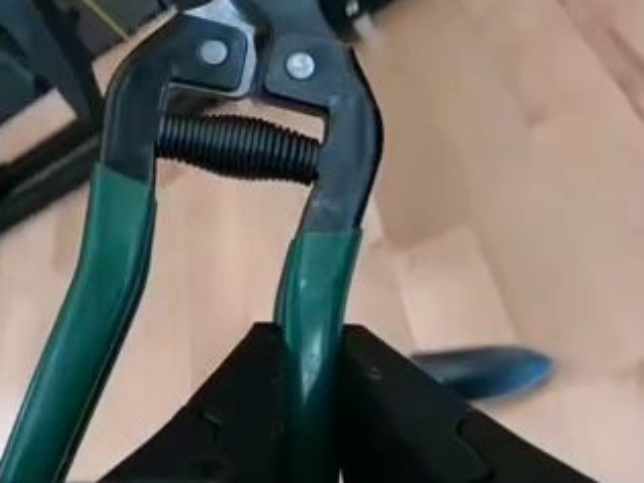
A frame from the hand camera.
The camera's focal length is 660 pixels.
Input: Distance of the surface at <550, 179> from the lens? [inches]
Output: Somewhere near 14.0 inches.
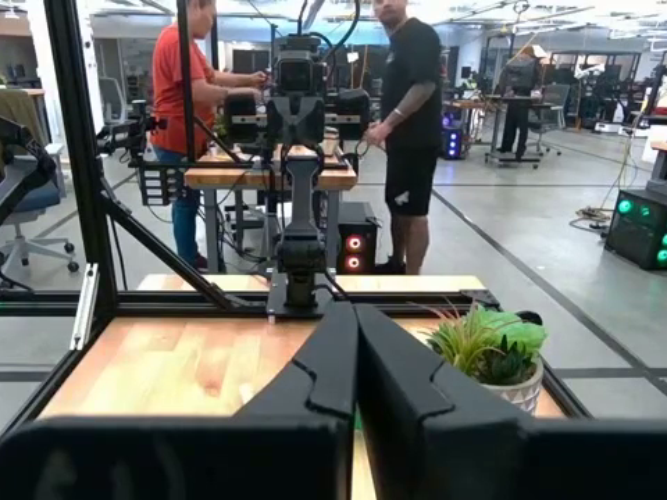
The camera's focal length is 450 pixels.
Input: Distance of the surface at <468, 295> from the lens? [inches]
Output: Somewhere near 35.8 inches.
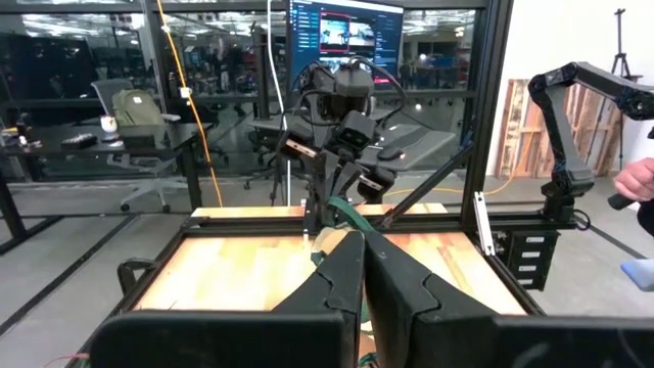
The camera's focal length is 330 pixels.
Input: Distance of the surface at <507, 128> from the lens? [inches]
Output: Somewhere near 128.0 inches.
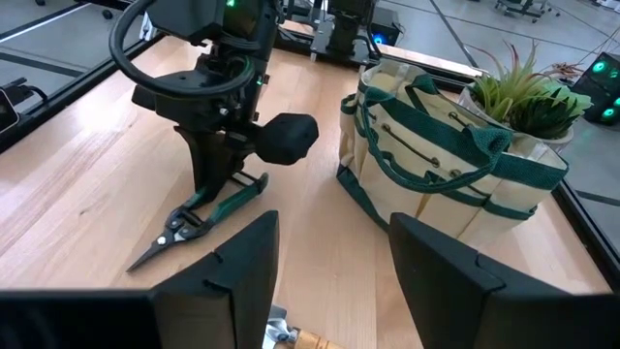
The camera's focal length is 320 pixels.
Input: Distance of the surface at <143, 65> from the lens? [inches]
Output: Somewhere near 20.5 inches.
